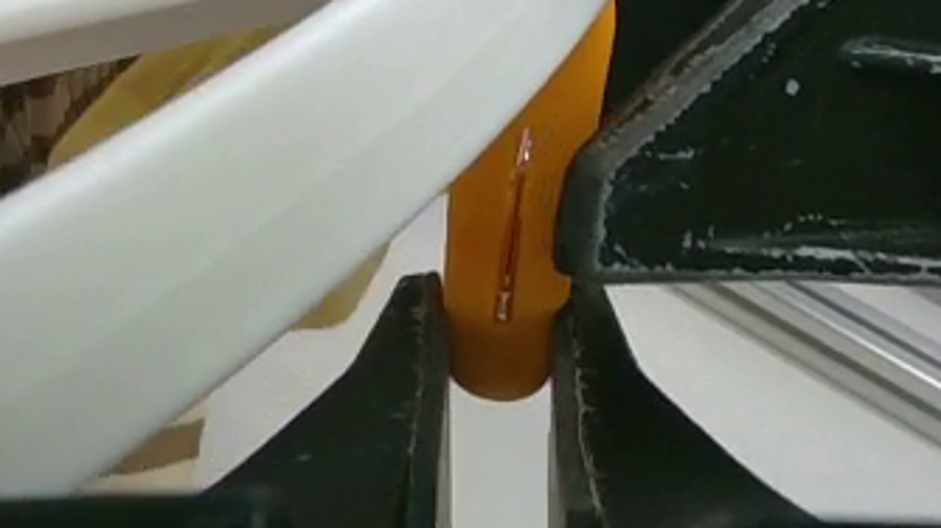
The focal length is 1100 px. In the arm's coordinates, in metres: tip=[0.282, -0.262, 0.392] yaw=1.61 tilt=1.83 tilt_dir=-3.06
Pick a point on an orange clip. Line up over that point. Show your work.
Orange clip: pixel (509, 220)
Spot straight below the gripper: (501, 305)
Error right in the image ≈ -0.004 m
Error up in the image ≈ -0.016 m, after correcting for the viewing angle (in raw pixels, the point is above the landing spot)
Image right, in the arm's axes = (cos(yaw), sin(yaw)) = (cos(1.61), sin(1.61)) = (-0.039, 0.999)
Image up, in the arm's axes = (-sin(yaw), cos(yaw)) = (-0.999, -0.039)
Move = error right * image right + error up * image up = -0.004 * (-0.039, 0.999) + (-0.016) * (-0.999, -0.039) = (0.016, -0.003) m
Goal = tip + move = (0.282, -0.262) + (0.016, -0.003) = (0.298, -0.265) m
Length of the move = sqrt(0.016^2 + (-0.003)^2) = 0.016 m
Lined up before moving (within 0.02 m)? 0.016 < 0.02, so yes
